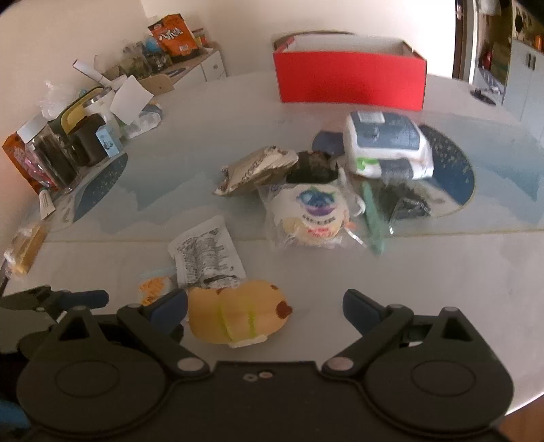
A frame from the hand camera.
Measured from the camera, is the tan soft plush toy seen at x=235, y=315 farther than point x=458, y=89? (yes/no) no
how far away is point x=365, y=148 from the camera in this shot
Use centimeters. around 25.8 centimeters
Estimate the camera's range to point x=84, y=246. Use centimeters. around 30.8 centimeters
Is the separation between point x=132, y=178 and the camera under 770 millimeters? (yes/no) yes
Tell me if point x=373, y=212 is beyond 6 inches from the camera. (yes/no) yes
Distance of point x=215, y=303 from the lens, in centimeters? around 17.0 centimeters
